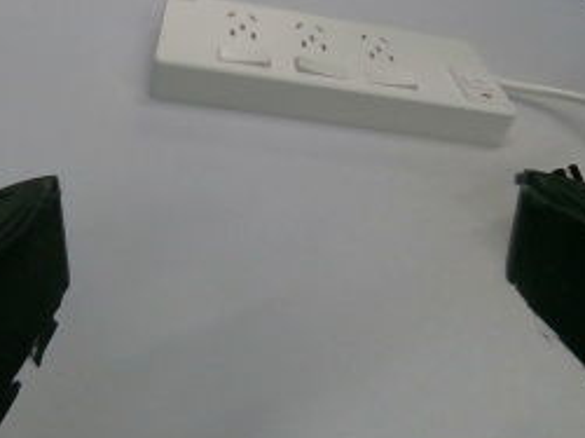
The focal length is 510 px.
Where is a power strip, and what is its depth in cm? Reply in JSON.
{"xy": [249, 57], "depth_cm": 28.2}
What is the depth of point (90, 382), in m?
0.164
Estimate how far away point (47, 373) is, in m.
0.164
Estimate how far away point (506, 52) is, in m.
0.416
